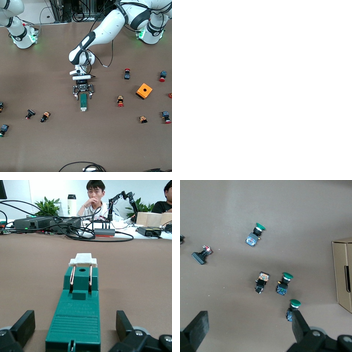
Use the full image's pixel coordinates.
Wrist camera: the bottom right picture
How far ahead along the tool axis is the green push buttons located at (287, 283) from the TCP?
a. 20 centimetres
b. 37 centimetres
b
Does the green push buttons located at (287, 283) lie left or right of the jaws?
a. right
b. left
a
